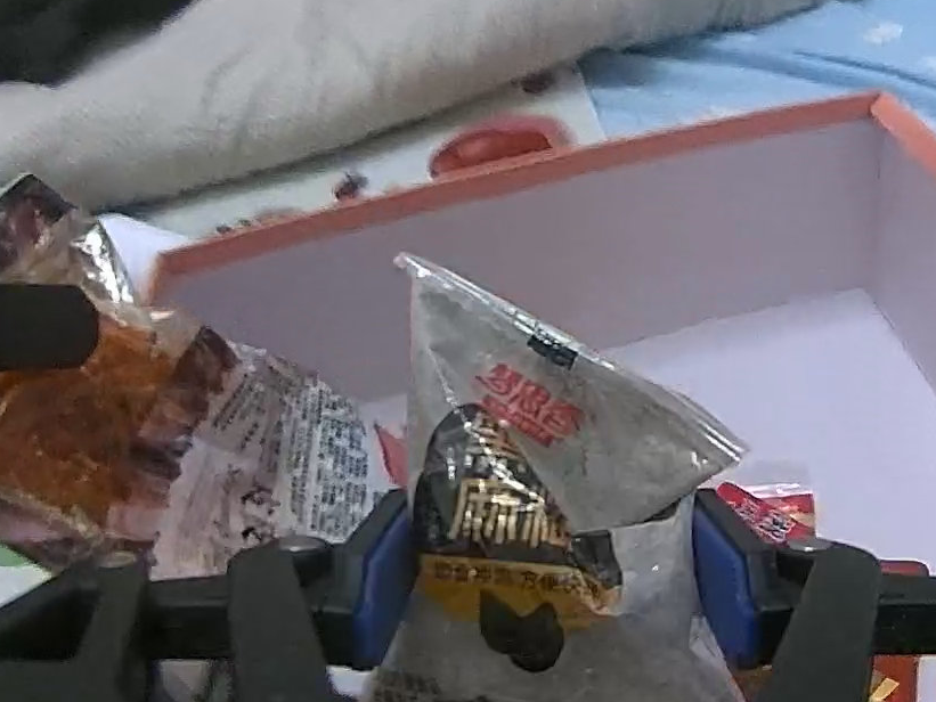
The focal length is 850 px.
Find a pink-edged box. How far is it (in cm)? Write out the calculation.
Pixel: (816, 271)
Opposite edges: (752, 450), (863, 94)
Size in the image = √((863 − 752)² + (450 − 94)²) = 373 px
Physical size ≈ 17.0 cm
Depth = focal length × physical size / size in the image = 850 × 17.0 / 373 = 38.7 cm
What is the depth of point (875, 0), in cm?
66.1
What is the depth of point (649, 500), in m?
0.134
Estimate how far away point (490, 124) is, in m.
0.585
